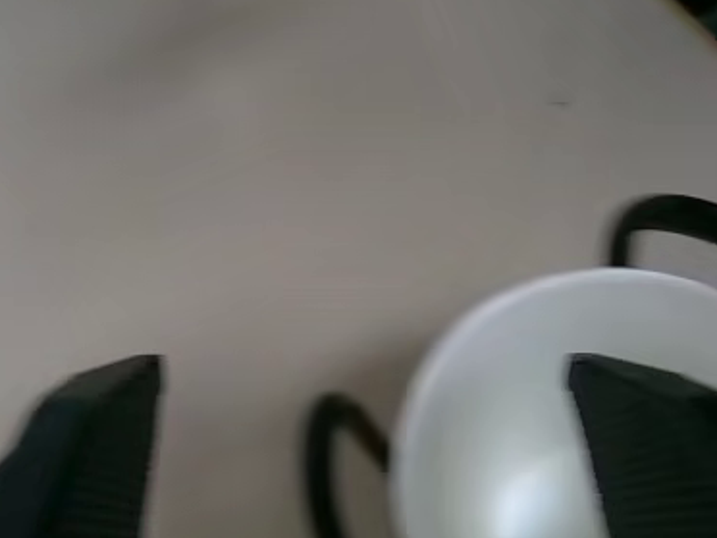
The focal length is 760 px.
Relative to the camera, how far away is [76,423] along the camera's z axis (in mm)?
73

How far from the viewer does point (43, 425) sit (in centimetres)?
7.3

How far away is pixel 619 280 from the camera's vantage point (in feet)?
0.503

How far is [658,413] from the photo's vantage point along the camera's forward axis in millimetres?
84

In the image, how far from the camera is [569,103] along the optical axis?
291 mm

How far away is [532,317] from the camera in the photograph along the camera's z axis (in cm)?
15.8

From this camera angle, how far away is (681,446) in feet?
0.259

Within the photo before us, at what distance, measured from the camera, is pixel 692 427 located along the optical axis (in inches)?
3.06

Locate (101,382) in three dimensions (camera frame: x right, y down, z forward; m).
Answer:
(-0.030, 0.013, 0.085)

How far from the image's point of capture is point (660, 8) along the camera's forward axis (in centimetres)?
30.3
